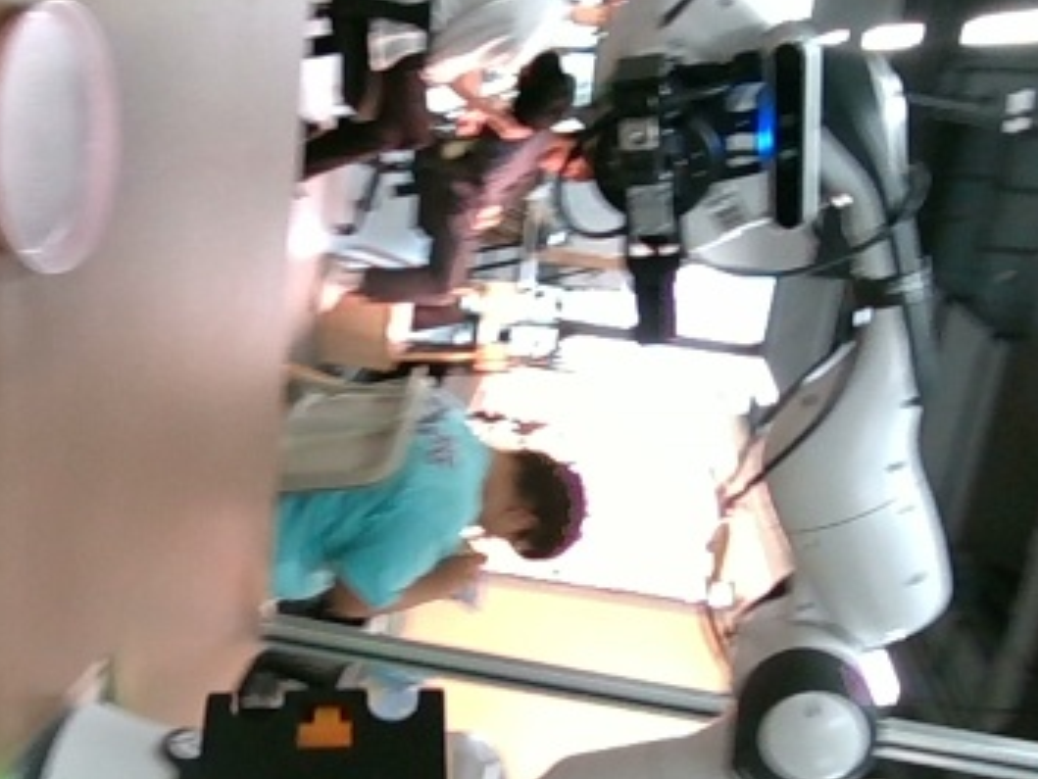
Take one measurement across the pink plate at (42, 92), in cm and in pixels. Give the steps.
Actual span: about 17.6 cm
Edges: (45, 1), (45, 271)
Span in the image = 271 - 1 = 270 px
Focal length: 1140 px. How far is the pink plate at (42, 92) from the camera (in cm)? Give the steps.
Depth = focal length * actual span / span in the image = 1140 * 17.6 / 270 = 74.3 cm
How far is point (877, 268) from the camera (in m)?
0.65
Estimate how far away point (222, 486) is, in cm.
130.4
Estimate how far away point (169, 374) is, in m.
1.08
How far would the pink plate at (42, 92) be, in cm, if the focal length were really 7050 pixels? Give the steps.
Depth = focal length * actual span / span in the image = 7050 * 17.6 / 270 = 459.6 cm
